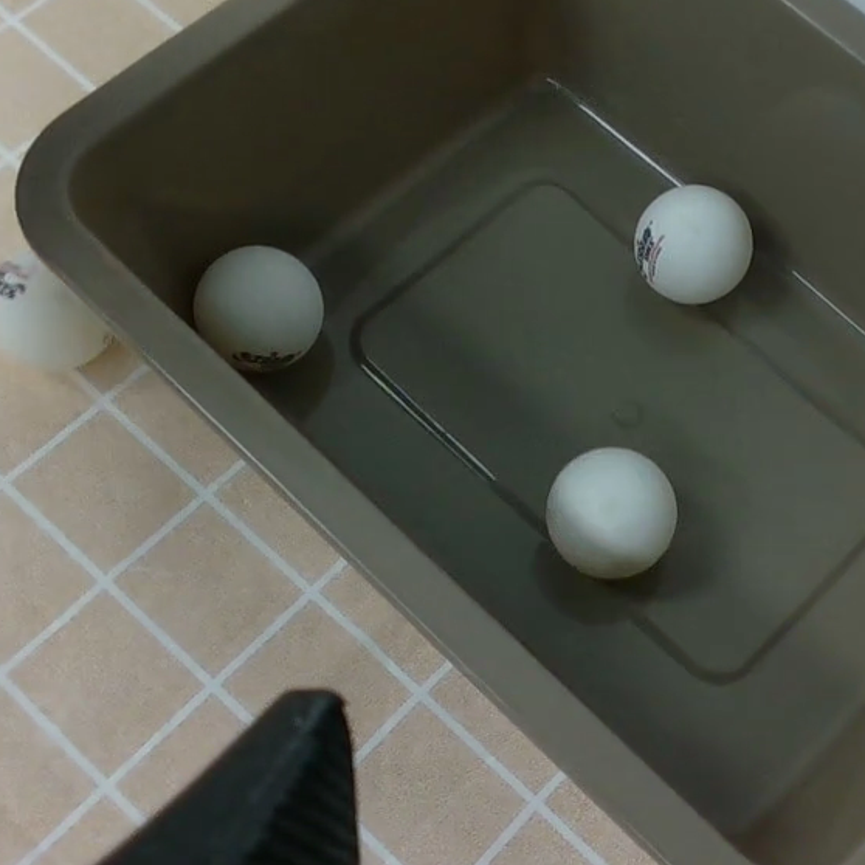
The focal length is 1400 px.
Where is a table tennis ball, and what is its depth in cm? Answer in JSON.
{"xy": [611, 499], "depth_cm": 42.3}
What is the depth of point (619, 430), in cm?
46.7
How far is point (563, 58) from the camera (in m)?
0.517
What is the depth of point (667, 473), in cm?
46.2
